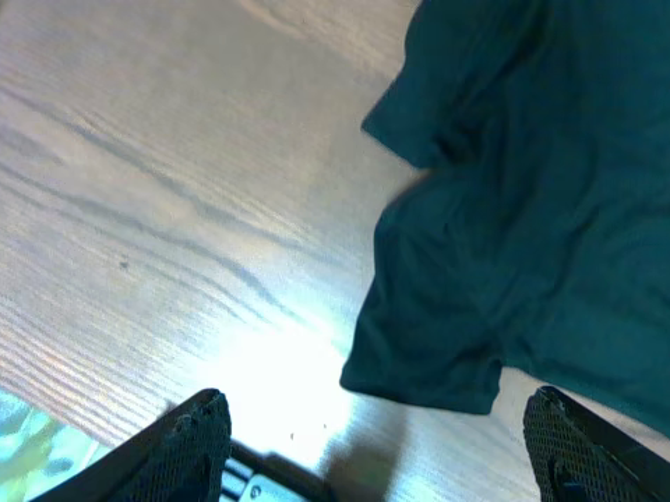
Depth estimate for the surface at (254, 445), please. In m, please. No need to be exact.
0.45 m

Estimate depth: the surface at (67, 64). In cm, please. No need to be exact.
49 cm

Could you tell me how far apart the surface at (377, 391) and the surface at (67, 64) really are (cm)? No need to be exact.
45 cm

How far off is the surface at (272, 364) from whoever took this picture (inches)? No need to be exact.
18 in

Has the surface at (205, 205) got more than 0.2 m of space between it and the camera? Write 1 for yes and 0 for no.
1

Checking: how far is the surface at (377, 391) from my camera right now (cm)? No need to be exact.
42 cm

